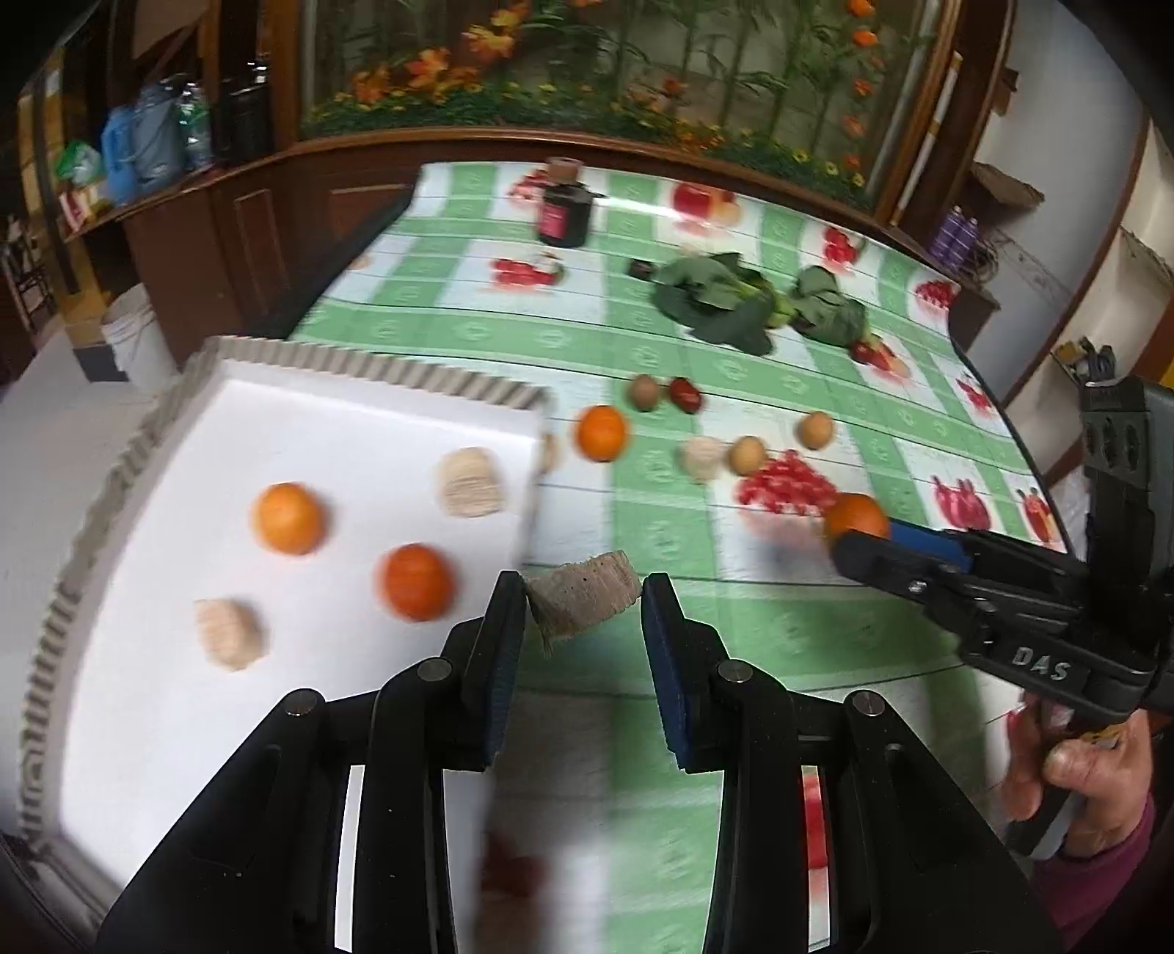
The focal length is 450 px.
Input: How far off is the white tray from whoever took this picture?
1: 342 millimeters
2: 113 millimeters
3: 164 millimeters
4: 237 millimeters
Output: 4
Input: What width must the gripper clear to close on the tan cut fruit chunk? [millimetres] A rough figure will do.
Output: 18 millimeters.
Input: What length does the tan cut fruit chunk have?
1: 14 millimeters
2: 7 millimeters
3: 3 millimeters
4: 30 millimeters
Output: 4
